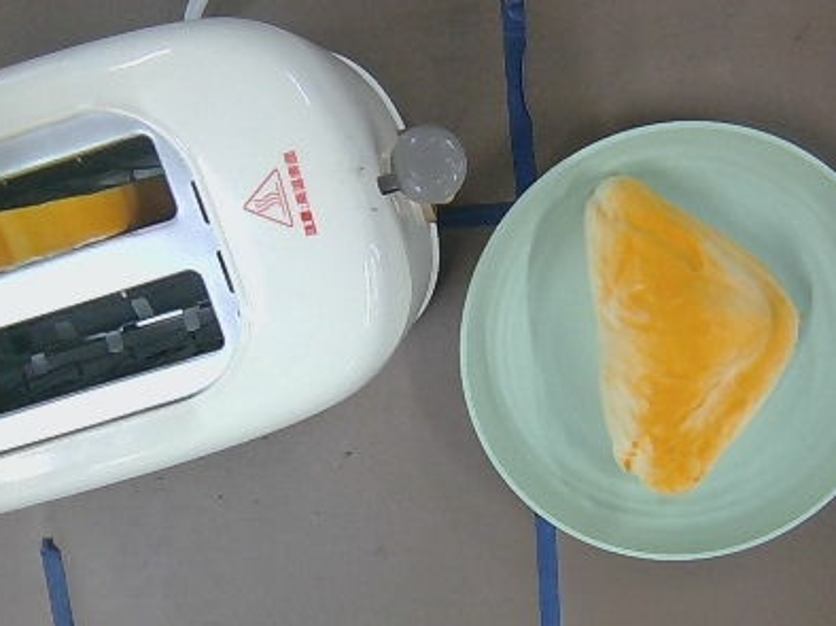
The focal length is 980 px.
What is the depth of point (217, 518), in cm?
48.3
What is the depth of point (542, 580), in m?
0.49
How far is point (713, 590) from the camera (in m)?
0.49
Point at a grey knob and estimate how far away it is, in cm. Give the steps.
Position in the image: (427, 155)
Endpoints: (392, 150), (464, 183)
Apparent span = √((464 - 392)² + (183 - 150)²) = 79 px
Real span ≈ 2.5 cm
Distance = focal length · real span / apparent span = 980 · 2.5 / 79 = 31.0 cm
